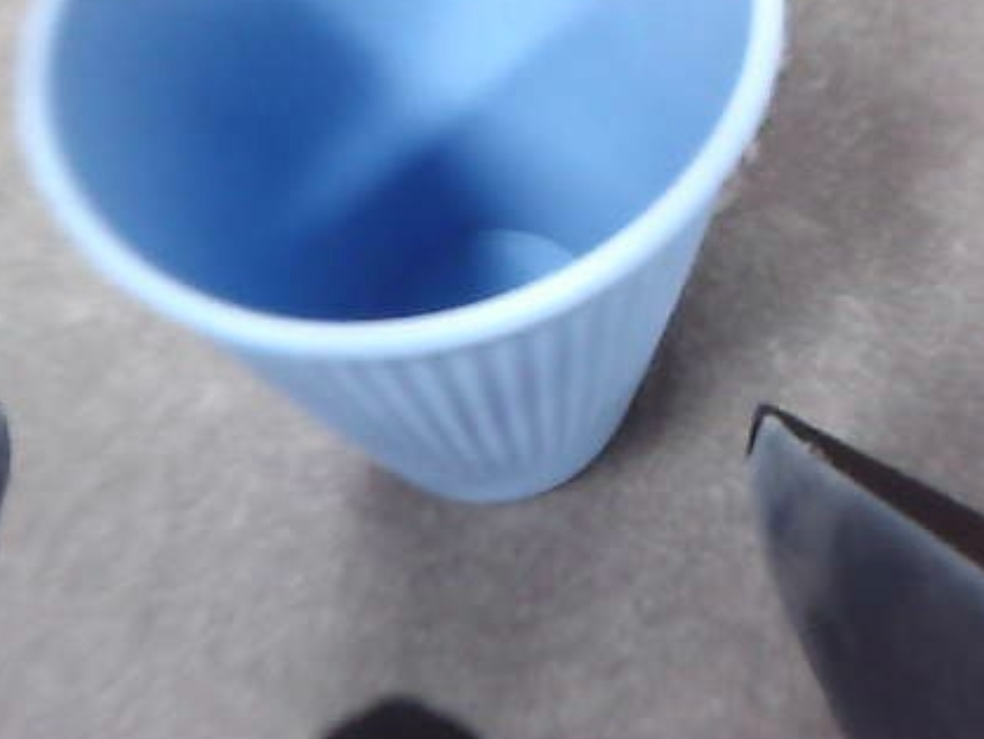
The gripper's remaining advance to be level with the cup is 2.1 inches.
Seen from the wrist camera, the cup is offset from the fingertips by 0.2 inches right.
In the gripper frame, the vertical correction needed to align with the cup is 1.1 inches up.
